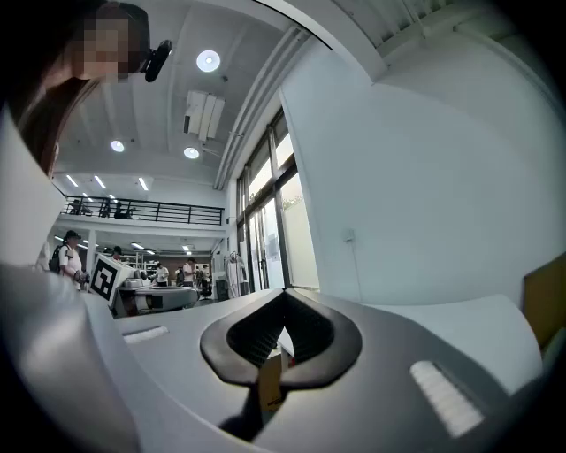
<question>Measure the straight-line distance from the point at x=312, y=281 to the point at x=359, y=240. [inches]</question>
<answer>42.0 inches.</answer>
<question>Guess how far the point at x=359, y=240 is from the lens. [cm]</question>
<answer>89.3 centimeters.</answer>
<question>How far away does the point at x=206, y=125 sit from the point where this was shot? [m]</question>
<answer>3.623 meters.</answer>
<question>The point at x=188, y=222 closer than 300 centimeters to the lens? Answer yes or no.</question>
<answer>No.</answer>
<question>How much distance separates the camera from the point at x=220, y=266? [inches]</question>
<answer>188.1 inches.</answer>
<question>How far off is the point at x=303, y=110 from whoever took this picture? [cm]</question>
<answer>156.8 centimeters.</answer>
